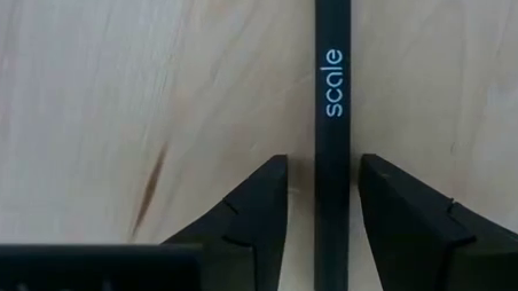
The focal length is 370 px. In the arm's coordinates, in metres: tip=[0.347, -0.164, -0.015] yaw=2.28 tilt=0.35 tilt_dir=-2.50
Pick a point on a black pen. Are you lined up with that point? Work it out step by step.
Black pen: at (332, 76)
Where the gripper would land: (322, 179)
Error right in the image ~ 0.001 m
Error up in the image ~ 0.029 m
Image right, in the arm's axes = (cos(yaw), sin(yaw)) = (cos(2.28), sin(2.28)) = (-0.651, 0.759)
Image up, in the arm's axes = (-sin(yaw), cos(yaw)) = (-0.759, -0.651)
Move = error right * image right + error up * image up = 0.001 * (-0.651, 0.759) + 0.029 * (-0.759, -0.651) = (-0.023, -0.018) m
Target = tip + move = (0.347, -0.164) + (-0.023, -0.018) = (0.324, -0.182) m
Length of the move = sqrt((-0.023)**2 + (-0.018)**2) = 0.029 m
Lined up (within 0.02 m)? 0.029 >= 0.02, so no
